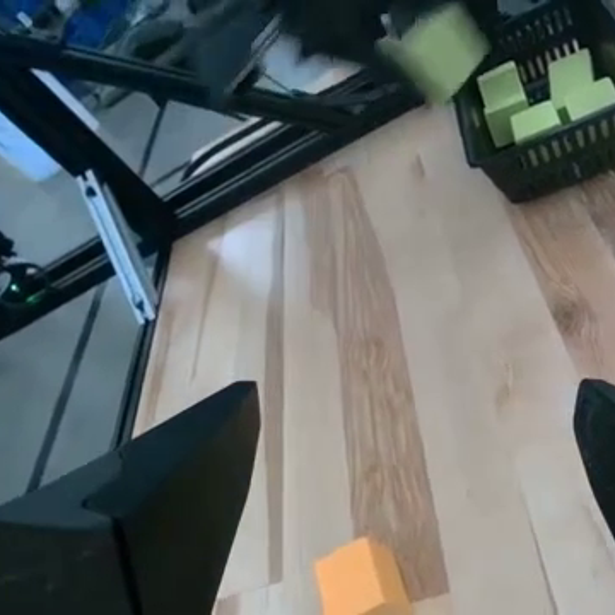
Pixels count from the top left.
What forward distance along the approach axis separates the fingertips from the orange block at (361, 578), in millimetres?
86 mm.
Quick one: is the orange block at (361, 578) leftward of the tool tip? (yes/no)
Yes.
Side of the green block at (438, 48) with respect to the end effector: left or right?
Right.
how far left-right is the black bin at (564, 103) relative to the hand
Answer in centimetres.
Right by 11.4 cm.
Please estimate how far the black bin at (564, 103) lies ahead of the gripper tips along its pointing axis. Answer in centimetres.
27.9 cm.
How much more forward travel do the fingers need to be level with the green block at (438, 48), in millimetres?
209 mm.
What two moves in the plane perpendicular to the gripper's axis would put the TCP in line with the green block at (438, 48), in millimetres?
Right by 24 mm; up by 83 mm.
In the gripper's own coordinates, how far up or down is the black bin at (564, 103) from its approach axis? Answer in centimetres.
Up by 5.8 cm.
